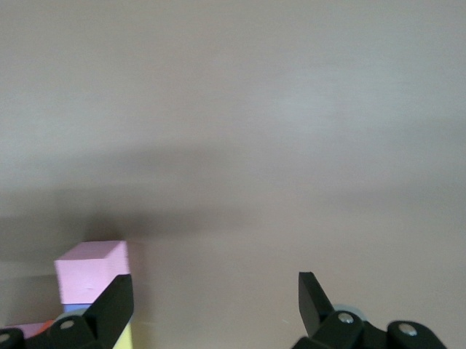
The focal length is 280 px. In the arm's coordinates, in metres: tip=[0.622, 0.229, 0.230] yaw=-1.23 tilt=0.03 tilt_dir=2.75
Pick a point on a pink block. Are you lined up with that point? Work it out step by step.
Pink block: at (86, 269)
Where the gripper would land: (229, 195)
Error right in the image: about -0.175 m
Error up in the image: about -0.077 m
Image right, in the arm's axes = (cos(yaw), sin(yaw)) = (cos(-1.23), sin(-1.23)) = (0.334, -0.942)
Image up, in the arm's axes = (-sin(yaw), cos(yaw)) = (0.942, 0.334)
Move = error right * image right + error up * image up = -0.175 * (0.334, -0.942) + (-0.077) * (0.942, 0.334) = (-0.131, 0.139) m
Goal = tip + move = (0.622, 0.229) + (-0.131, 0.139) = (0.491, 0.368) m
Distance to move = sqrt((-0.131)^2 + 0.139^2) = 0.191 m
Lined up (within 0.02 m)? 0.191 >= 0.02, so no
